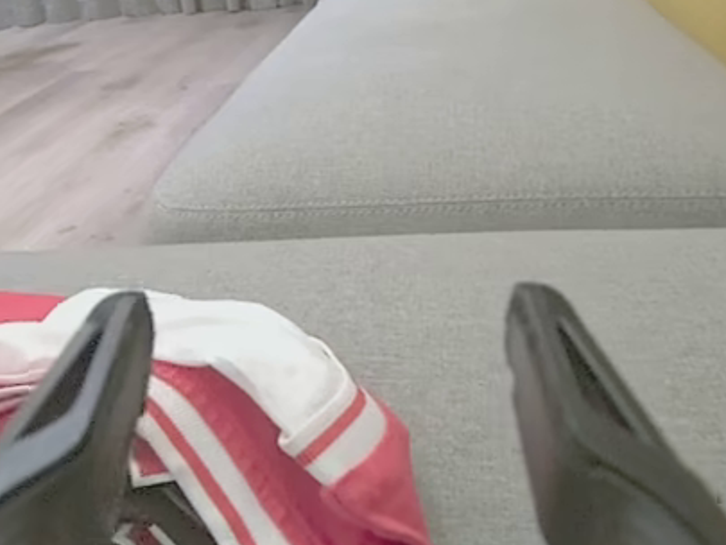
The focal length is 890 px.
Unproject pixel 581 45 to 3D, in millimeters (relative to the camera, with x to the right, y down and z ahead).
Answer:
(234, -244, 954)

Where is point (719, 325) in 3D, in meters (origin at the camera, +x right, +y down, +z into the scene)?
(0.146, 0.021, 0.369)

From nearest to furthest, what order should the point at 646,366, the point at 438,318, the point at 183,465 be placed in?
the point at 183,465 < the point at 646,366 < the point at 438,318

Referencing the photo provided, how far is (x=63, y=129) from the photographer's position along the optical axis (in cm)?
217.4

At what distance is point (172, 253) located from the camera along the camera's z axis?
1.616ft

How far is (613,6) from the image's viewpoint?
45.93 inches

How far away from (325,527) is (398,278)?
227 mm

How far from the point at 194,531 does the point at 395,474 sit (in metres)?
0.051

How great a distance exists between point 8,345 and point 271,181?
44.4 centimetres

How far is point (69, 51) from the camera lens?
124.01 inches

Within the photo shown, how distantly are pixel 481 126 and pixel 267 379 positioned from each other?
0.525 metres

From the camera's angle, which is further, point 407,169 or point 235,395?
point 407,169

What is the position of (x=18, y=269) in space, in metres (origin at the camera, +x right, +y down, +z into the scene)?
(-0.191, -0.001, 0.481)

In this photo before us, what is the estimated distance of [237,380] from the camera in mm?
221

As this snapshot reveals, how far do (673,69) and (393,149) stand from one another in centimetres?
34.0

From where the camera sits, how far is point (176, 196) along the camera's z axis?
697 millimetres

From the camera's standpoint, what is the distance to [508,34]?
3.336ft

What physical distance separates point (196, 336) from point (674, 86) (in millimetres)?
681

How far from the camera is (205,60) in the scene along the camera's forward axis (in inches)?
111.42

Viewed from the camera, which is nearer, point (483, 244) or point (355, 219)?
point (483, 244)

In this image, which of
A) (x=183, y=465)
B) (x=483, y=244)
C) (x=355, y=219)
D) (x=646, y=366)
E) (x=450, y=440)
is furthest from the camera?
(x=355, y=219)

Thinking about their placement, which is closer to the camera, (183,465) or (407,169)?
(183,465)

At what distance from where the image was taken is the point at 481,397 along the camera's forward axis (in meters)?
0.326
